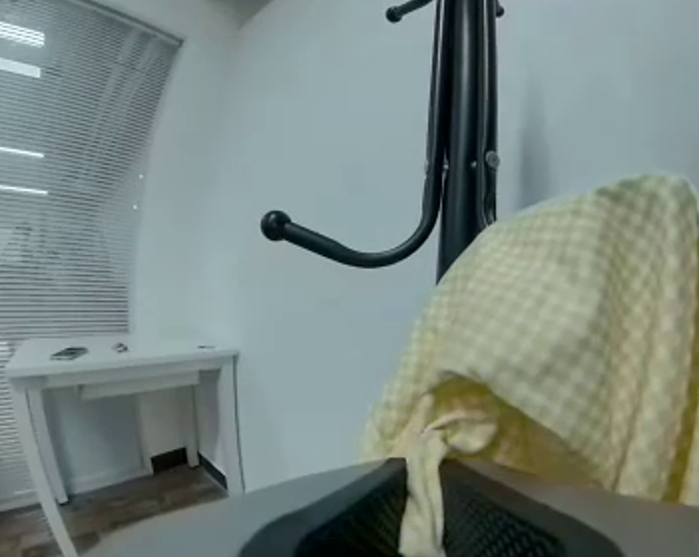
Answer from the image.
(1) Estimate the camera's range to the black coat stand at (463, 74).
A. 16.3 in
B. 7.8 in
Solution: B. 7.8 in
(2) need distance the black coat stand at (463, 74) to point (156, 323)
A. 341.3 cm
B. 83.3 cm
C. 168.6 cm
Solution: C. 168.6 cm
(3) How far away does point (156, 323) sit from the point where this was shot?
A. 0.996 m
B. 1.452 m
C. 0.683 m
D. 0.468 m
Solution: B. 1.452 m
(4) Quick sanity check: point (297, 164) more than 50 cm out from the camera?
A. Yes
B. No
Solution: A. Yes
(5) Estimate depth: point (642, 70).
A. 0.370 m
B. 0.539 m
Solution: A. 0.370 m
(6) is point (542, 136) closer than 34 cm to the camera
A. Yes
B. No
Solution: B. No
